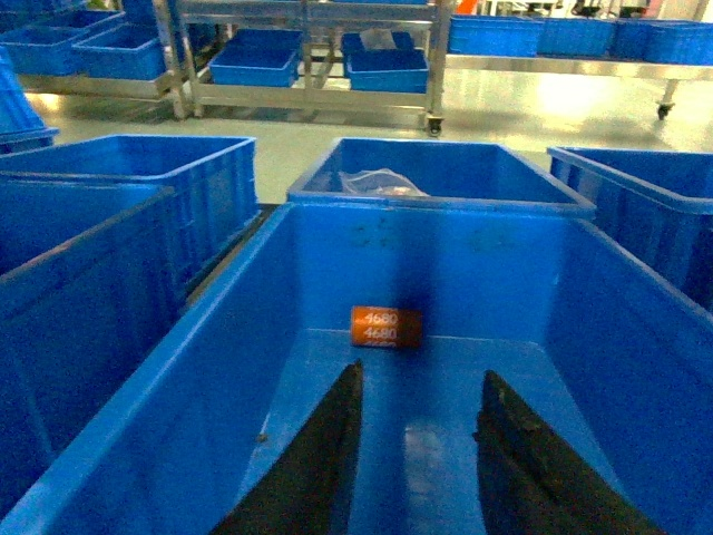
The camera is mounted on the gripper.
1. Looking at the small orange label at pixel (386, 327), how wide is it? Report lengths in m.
0.044
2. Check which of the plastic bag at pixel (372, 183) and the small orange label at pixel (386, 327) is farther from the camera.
plastic bag
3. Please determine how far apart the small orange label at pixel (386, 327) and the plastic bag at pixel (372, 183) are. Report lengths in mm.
323
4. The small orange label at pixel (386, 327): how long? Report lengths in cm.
7.8
